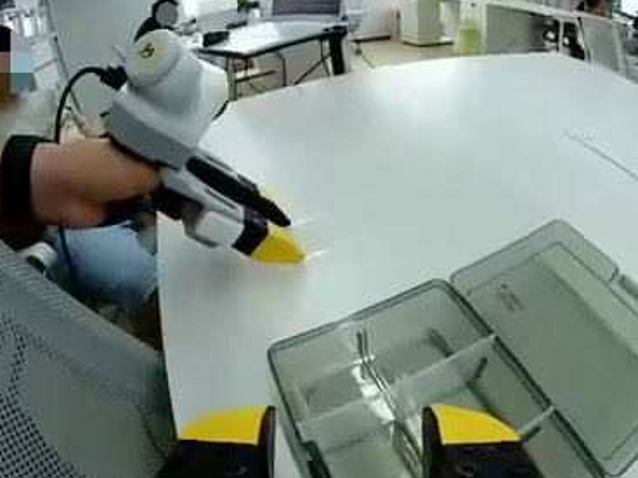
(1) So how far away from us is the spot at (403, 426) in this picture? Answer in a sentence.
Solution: Relative to the camera, the spot at (403, 426) sits at a depth of 19.3 cm.
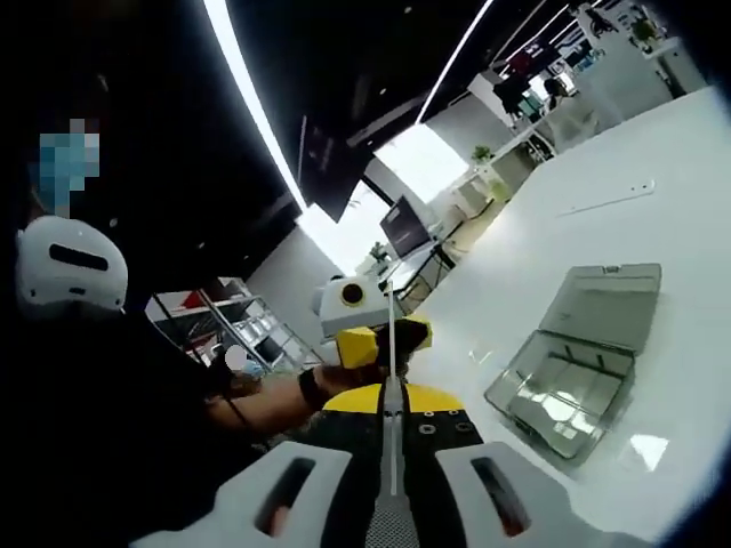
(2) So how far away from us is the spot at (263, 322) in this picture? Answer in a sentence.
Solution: Relative to the camera, the spot at (263, 322) sits at a depth of 275.3 cm.
